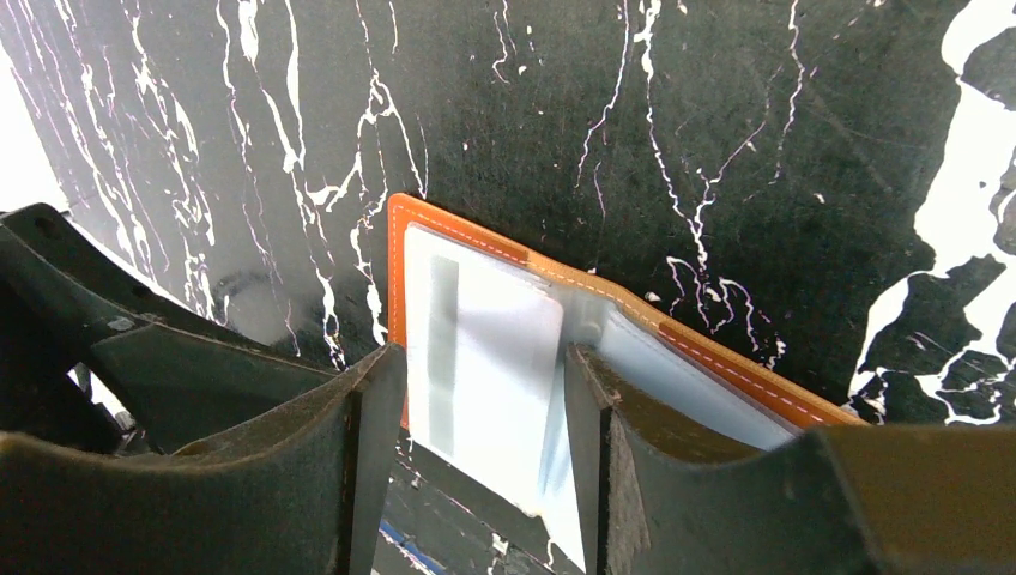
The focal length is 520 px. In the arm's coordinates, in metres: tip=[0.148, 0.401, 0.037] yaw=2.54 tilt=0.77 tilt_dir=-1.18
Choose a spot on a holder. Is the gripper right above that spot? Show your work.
Holder: at (397, 276)
Spot straight below the gripper: (507, 336)
Offset right in the image ≈ -0.057 m
Offset up in the image ≈ 0.001 m
Image right, in the arm's axes = (cos(yaw), sin(yaw)) = (cos(2.54), sin(2.54)) = (-0.824, 0.566)
Image up, in the arm's axes = (-sin(yaw), cos(yaw)) = (-0.566, -0.824)
Move = offset right · image right + offset up · image up = -0.057 · (-0.824, 0.566) + 0.001 · (-0.566, -0.824) = (0.046, -0.033) m
Target = tip + move = (0.148, 0.401) + (0.046, -0.033) = (0.194, 0.368) m
Length of the move = √(0.046² + (-0.033)²) = 0.057 m
Lined up (within 0.02 m)? 0.057 ≥ 0.02, so no
